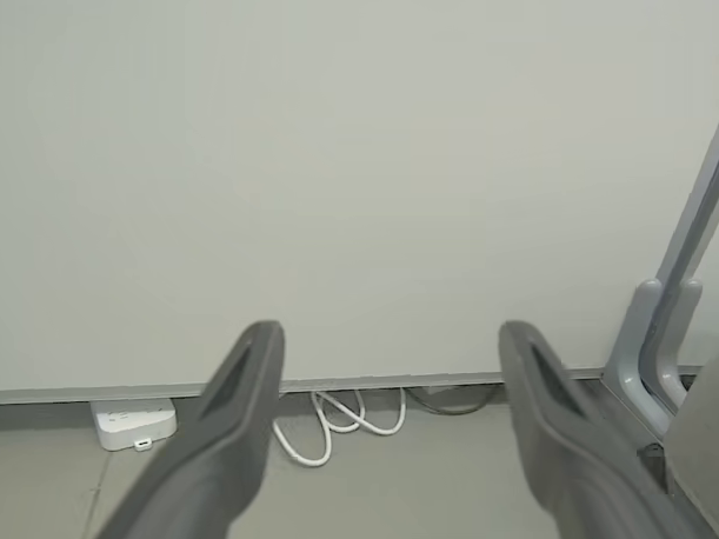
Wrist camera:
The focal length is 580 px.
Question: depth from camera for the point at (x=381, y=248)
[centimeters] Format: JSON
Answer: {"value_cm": 69.2}

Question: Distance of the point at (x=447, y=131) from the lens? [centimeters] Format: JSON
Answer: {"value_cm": 63.8}

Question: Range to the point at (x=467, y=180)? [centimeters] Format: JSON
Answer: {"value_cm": 67.0}

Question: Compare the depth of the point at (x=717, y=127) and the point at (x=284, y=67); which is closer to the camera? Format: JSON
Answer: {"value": "point at (x=284, y=67)"}

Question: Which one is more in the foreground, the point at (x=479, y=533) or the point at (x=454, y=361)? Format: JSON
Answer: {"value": "point at (x=479, y=533)"}

